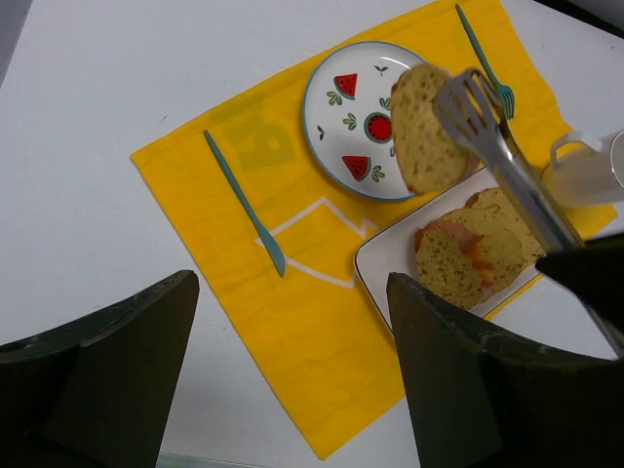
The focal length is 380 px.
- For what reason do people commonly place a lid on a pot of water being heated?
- A lid retains heat, so the water boils sooner.
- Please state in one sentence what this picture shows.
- The picture shows a table viewed from above, where metal tongs hold a round piece of bread-like food over a plate decorated with watermelon designs.
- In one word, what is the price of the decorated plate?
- Unknown
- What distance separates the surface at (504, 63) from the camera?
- From the look of it, the surface at (504, 63) is 54.5 centimetres from the camera.
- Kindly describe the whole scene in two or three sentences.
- A yellow cloth lies on a white table, with a watermelon-patterned plate, a teal knife and a teal fork arranged on it. A white dish with rounded, bread-like food and a white mug stand to the right. Metal tongs hold another piece of the food above the plate, and dark gripper parts are visible at the bottom of the view.
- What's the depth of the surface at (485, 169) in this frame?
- The z-distance from the camera to the surface at (485, 169) is 48.5 centimetres.
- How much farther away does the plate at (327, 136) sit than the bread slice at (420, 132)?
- Compared with the bread slice at (420, 132), the plate at (327, 136) is farther from the lens by 12.5 centimetres.
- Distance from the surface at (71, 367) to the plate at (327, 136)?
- The plate at (327, 136) and the surface at (71, 367) sit about 42.8 centimetres from each other.
